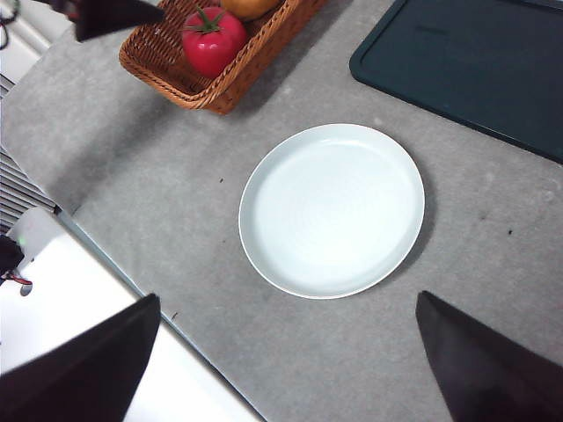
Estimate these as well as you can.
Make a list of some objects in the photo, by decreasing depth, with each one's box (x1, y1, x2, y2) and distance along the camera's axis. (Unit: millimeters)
- brown wicker basket: [119, 0, 326, 114], 542 mm
- red tomato: [182, 7, 247, 78], 462 mm
- white plate: [238, 124, 424, 299], 397 mm
- dark green tray: [350, 0, 563, 164], 397 mm

